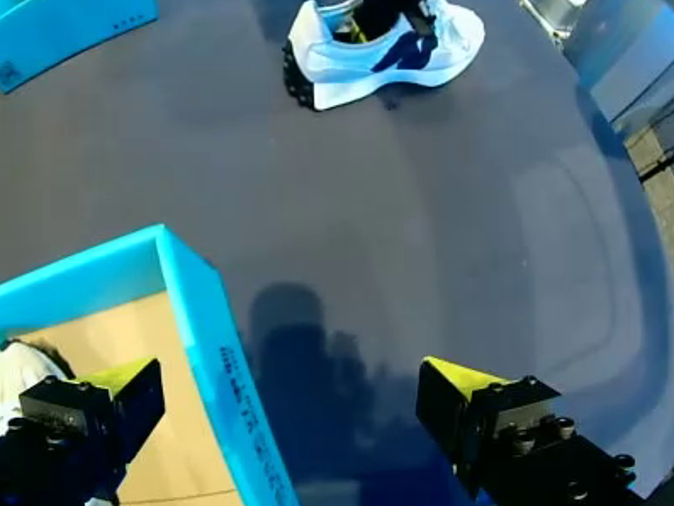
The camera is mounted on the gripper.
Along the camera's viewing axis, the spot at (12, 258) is 31 cm out.
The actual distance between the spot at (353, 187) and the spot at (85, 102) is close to 38 cm.
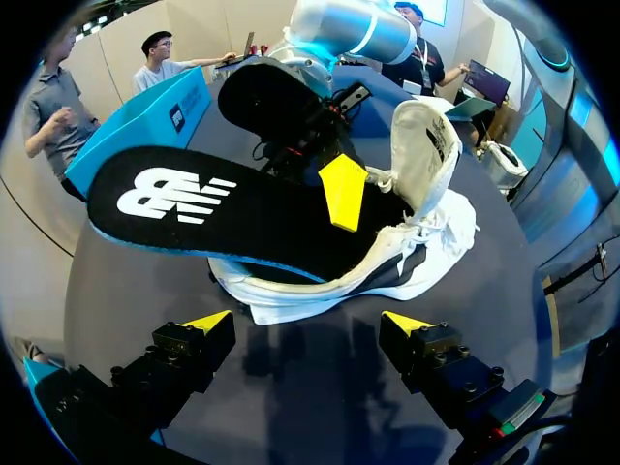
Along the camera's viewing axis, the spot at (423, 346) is 6 cm out.
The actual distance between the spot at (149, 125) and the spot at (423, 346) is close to 40 cm.
